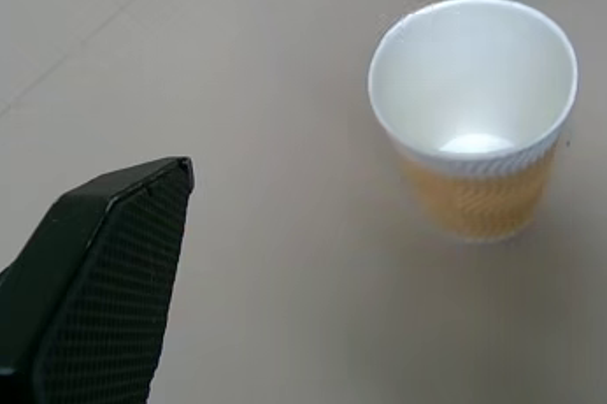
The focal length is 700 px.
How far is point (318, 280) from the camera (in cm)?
29.9
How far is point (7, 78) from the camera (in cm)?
41.5
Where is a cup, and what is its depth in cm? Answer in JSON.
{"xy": [474, 74], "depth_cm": 28.5}
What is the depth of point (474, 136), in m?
0.315
